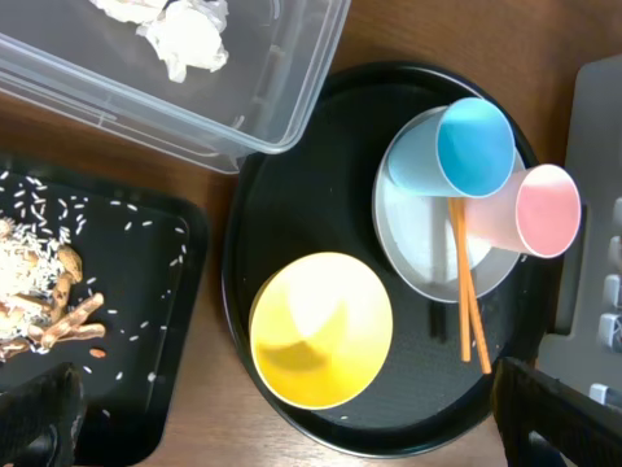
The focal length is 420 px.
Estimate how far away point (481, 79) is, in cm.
44.3
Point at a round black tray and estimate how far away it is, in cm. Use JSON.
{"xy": [299, 214], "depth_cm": 36.6}
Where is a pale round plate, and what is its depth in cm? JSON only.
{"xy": [412, 226], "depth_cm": 40.2}
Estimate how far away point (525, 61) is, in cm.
46.6
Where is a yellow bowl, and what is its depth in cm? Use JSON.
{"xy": [320, 315], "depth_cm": 36.9}
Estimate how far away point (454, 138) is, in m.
0.360
